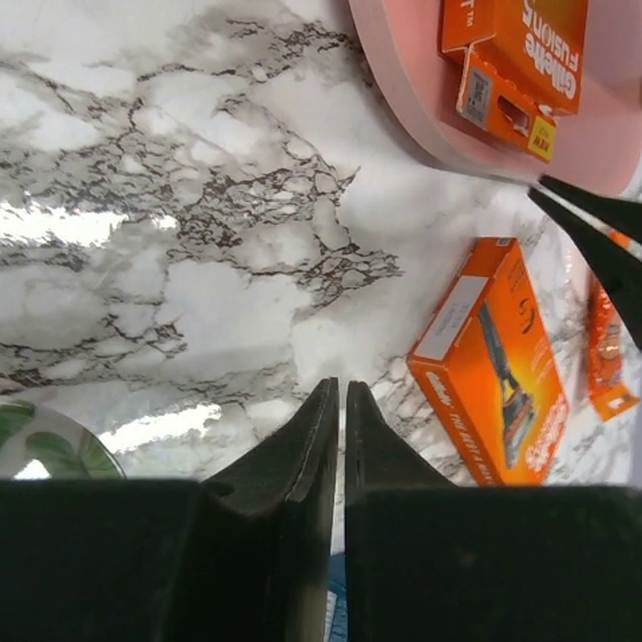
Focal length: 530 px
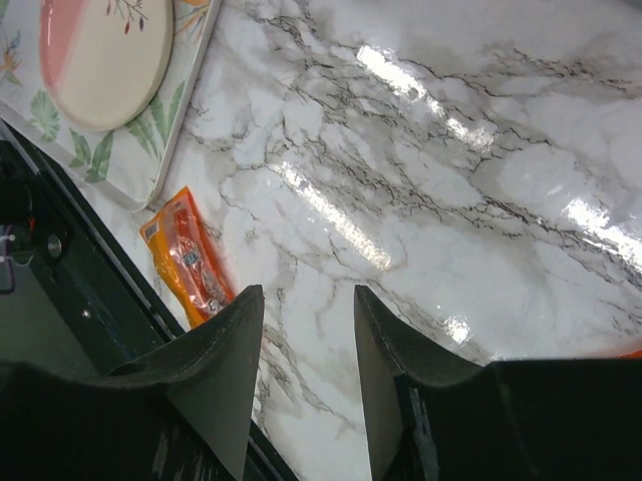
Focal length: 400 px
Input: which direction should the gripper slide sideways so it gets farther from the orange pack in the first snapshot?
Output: left
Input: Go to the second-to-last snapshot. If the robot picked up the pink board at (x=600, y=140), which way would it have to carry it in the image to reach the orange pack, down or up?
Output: down
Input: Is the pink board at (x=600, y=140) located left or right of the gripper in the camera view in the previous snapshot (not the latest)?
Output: right
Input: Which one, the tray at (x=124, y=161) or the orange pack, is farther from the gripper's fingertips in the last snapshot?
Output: tray
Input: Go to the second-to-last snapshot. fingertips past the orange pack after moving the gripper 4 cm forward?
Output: Nope.
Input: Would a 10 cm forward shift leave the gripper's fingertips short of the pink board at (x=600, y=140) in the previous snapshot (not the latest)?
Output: Yep.
